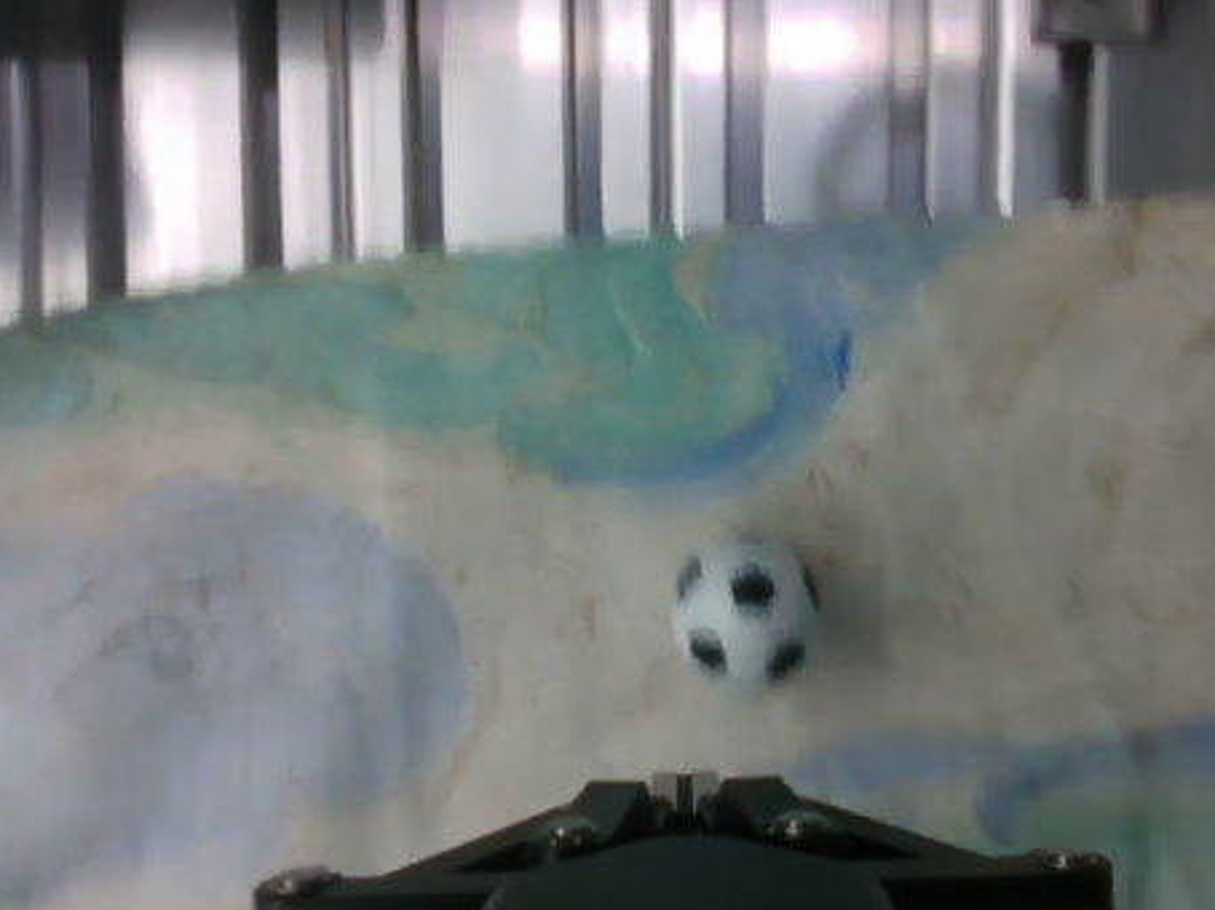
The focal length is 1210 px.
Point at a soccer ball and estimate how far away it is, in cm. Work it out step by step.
Pixel: (742, 616)
Edge pixels: (673, 618), (817, 618)
Size in the image = 817 - 673 = 144 px
Actual size ≈ 3.2 cm
Depth = focal length × actual size / size in the image = 1210 × 3.2 / 144 = 26.9 cm
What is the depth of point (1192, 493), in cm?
27.5
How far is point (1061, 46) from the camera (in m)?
0.277
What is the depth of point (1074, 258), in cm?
27.6
